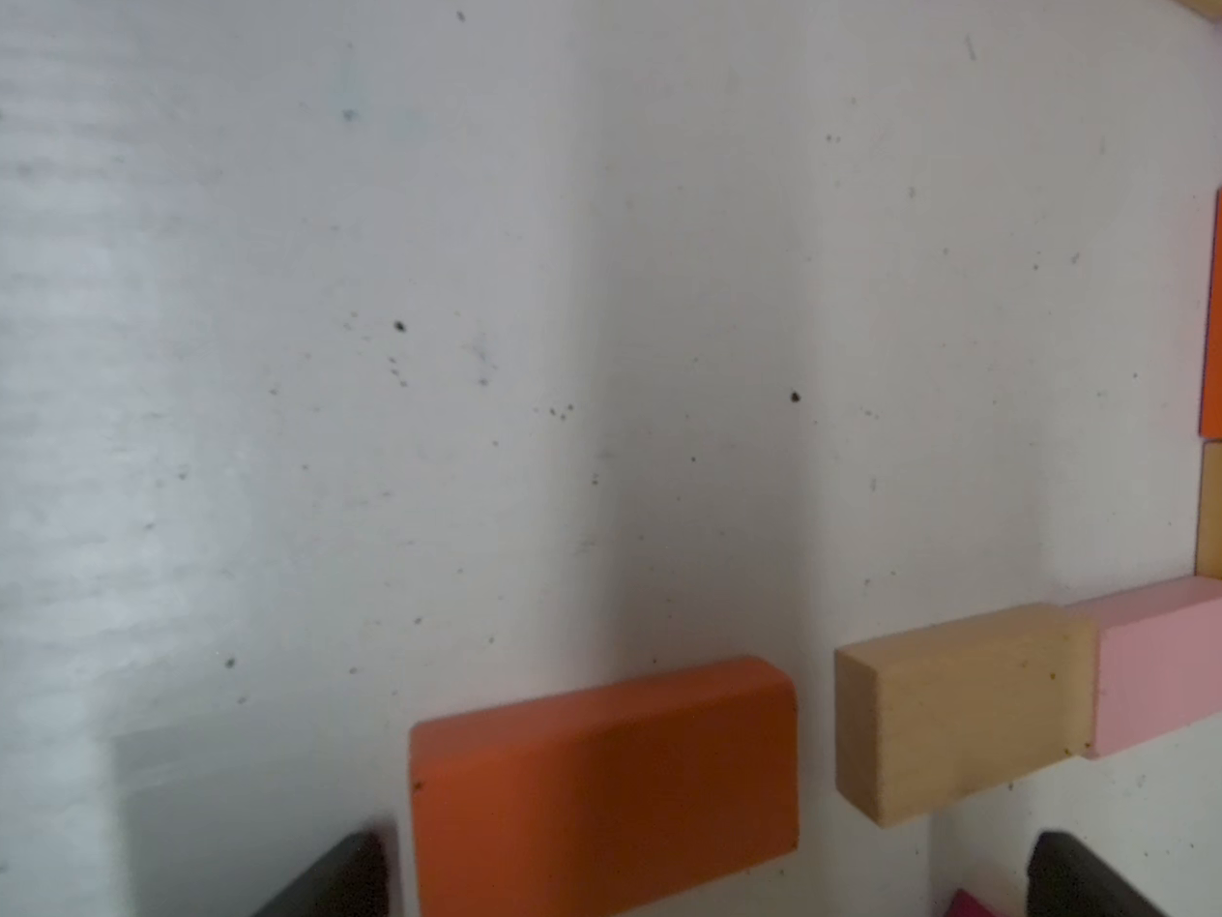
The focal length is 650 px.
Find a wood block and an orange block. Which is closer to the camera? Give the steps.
Wood block: pixel (970, 697), depth ≈ 13.0 cm
Orange block: pixel (590, 802), depth ≈ 9.8 cm
Compare the depths: 9.8 < 13.0
Closer: orange block
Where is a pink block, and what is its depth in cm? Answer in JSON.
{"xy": [1177, 633], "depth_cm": 15.8}
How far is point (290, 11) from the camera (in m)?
0.082
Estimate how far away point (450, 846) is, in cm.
9.0
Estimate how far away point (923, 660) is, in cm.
12.5
